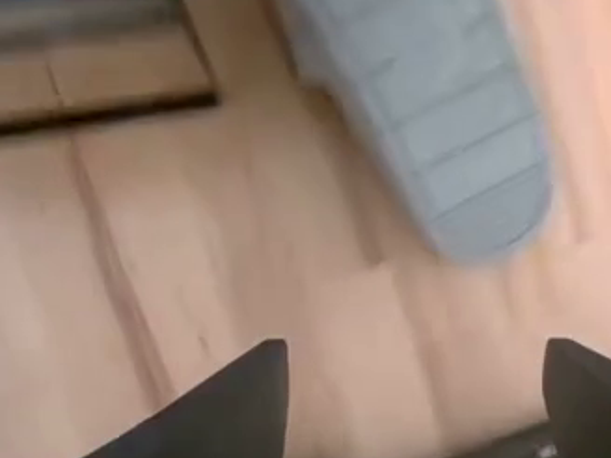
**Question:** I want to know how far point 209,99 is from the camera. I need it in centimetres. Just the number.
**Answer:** 33.5

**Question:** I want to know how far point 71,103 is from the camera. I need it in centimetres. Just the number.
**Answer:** 33.2

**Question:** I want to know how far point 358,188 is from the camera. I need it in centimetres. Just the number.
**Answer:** 33.8

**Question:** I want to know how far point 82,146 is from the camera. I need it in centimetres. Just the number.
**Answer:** 33.2

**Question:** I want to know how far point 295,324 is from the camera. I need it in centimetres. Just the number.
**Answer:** 33.4

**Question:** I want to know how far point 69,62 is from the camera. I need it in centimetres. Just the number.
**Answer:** 33.3

